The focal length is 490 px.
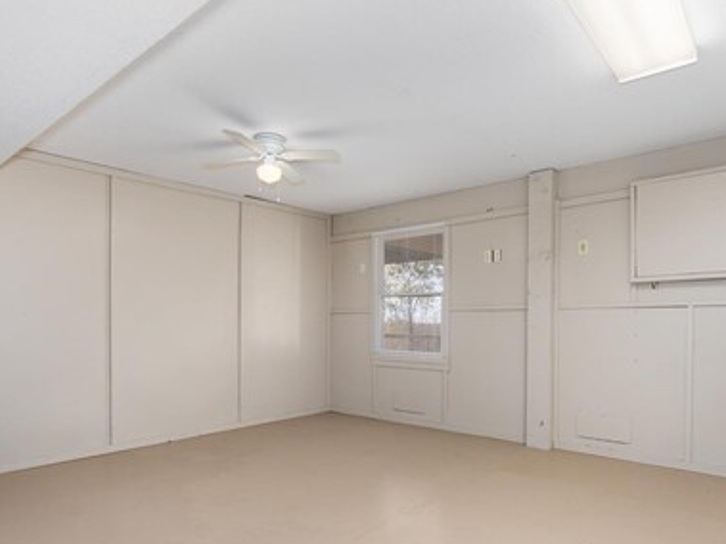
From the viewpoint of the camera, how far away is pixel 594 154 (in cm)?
392

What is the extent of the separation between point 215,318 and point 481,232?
9.23 ft

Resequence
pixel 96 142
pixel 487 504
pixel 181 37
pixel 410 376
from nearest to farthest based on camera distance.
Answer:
pixel 181 37 < pixel 487 504 < pixel 96 142 < pixel 410 376

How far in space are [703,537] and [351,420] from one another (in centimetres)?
370

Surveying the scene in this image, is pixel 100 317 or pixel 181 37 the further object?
pixel 100 317

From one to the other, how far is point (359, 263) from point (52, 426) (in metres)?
3.40

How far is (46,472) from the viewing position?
3.74 m

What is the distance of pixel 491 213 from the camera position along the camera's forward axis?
15.7 ft

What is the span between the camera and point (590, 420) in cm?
393

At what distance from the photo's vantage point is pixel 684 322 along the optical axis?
3540 mm

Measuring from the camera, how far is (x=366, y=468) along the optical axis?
12.1ft

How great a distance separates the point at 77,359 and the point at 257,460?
1.72m

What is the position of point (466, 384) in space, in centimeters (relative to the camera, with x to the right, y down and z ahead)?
(106, 116, 484)

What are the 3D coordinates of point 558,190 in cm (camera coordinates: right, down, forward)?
(174, -70, 434)

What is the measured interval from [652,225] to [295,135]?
2727mm

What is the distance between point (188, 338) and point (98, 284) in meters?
0.92

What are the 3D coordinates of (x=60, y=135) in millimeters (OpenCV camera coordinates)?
(-2093, -926, 3704)

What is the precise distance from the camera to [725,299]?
3.37m

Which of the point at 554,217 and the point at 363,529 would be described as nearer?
the point at 363,529

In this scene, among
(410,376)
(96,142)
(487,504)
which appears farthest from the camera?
(410,376)

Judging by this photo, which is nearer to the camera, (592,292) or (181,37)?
(181,37)

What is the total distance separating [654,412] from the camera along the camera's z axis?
3615mm

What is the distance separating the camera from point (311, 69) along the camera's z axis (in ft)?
8.78
